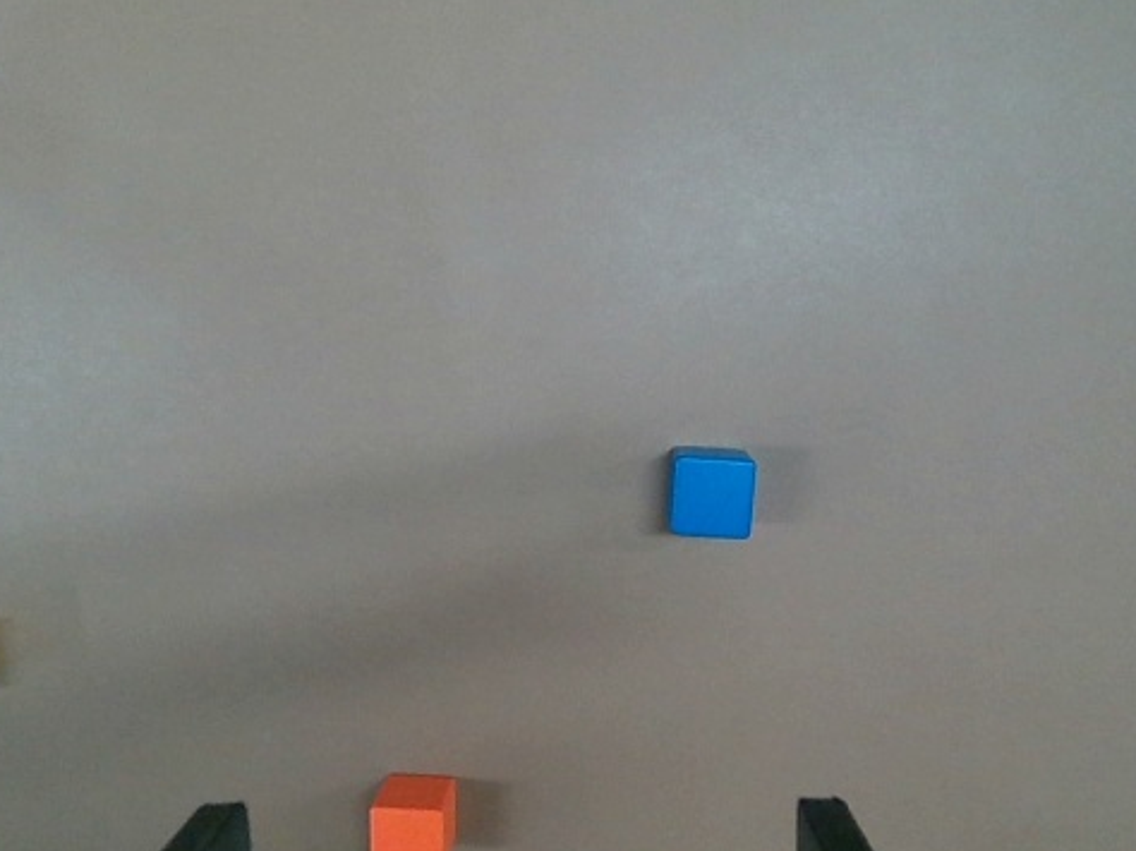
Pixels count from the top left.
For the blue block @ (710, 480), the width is 4.9 centimetres.
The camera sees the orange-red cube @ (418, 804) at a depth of 62.3 centimetres.
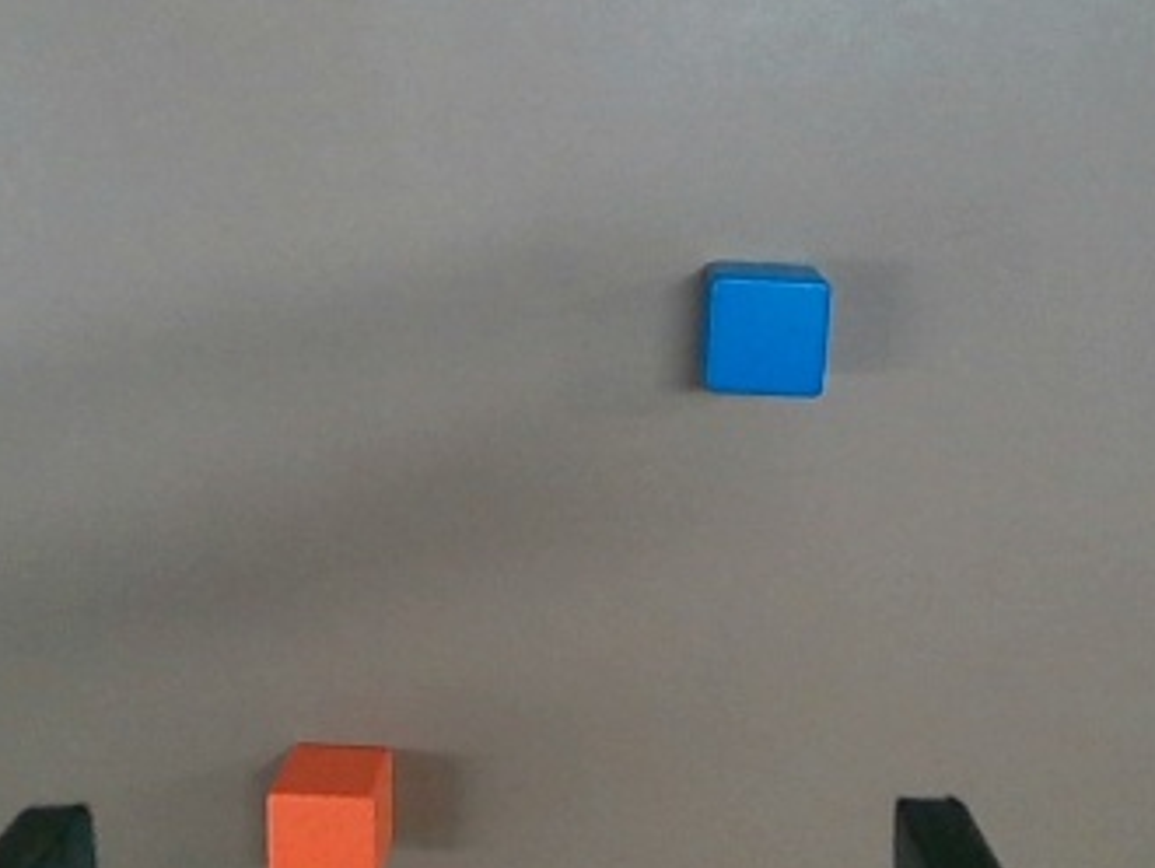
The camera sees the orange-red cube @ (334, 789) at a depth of 61.9 centimetres.
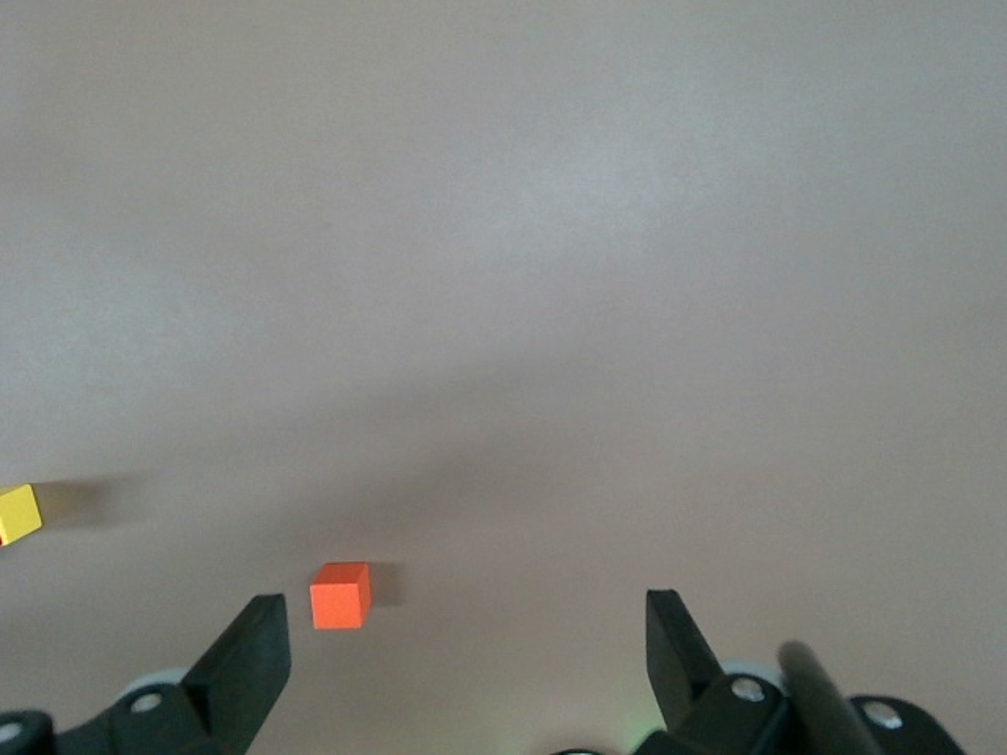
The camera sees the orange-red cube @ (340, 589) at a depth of 61.4 centimetres.
